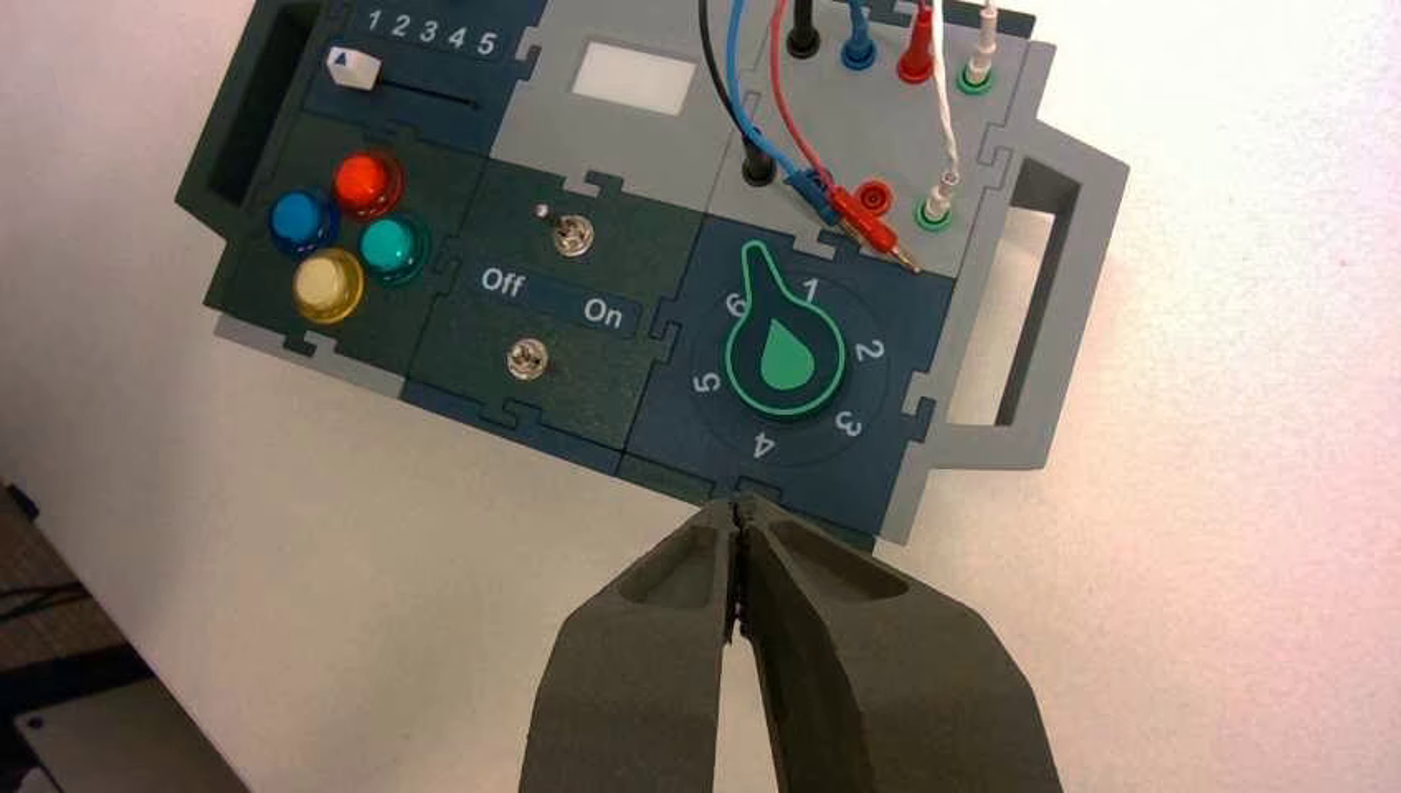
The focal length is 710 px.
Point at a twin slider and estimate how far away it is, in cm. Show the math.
Location: (356, 68)
Endpoints: (325, 60), (377, 77)
Size in the image = sqrt((377 - 325)^2 + (77 - 60)^2) = 55 px
Actual size ≈ 2.2 cm
Depth = focal length * actual size / size in the image = 710 * 2.2 / 55 = 28.4 cm
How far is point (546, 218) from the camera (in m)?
0.287
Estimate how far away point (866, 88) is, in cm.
27.4
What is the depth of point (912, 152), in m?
0.267
